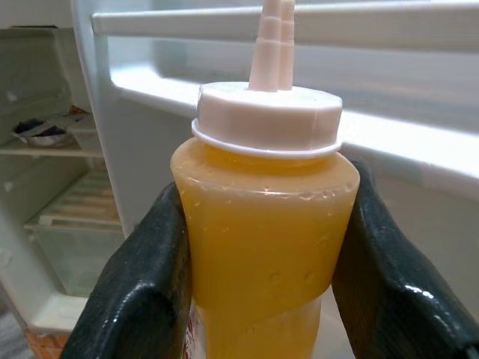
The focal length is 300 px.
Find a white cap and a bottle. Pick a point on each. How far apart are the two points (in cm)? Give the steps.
White cap: at (265, 117), depth ≈ 5.8 cm
Bottle: at (266, 187), depth ≈ 5.9 cm
Gap in the image plane ≈ 1.3 cm
Depth gap = 5.9 - 5.8 = 0.1 cm
Straight-line distance = √(gap in the image plane² + depth gap²) = √(1.3² + 0.1²) = 1.3 cm
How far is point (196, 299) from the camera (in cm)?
8.0
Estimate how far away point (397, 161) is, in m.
0.098
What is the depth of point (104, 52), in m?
0.235
